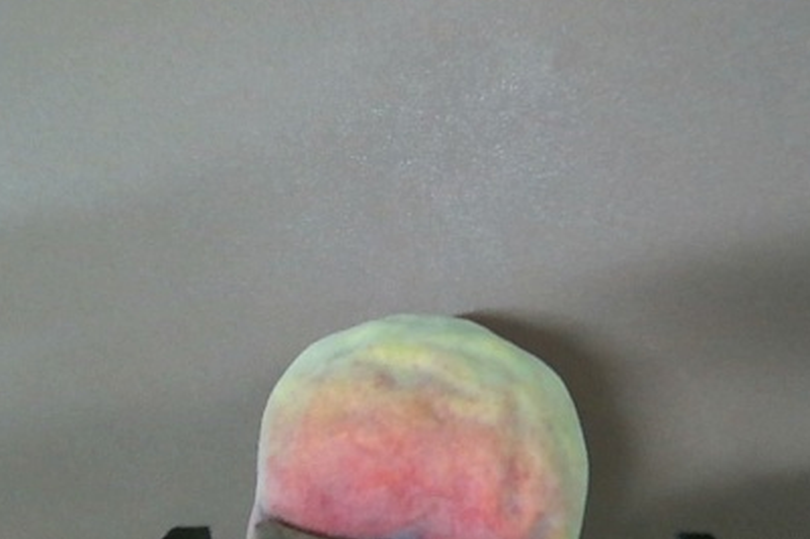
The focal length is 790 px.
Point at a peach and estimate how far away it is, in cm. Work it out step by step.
Location: (422, 499)
Edges: (258, 489), (579, 530)
Size in the image = √((579 - 258)² + (530 - 489)²) = 324 px
True size ≈ 6.3 cm
Distance from the camera = focal length · true size / size in the image = 790 · 6.3 / 324 = 15.4 cm
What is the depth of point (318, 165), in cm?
21.3
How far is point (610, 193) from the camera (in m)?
0.20
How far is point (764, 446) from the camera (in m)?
0.19
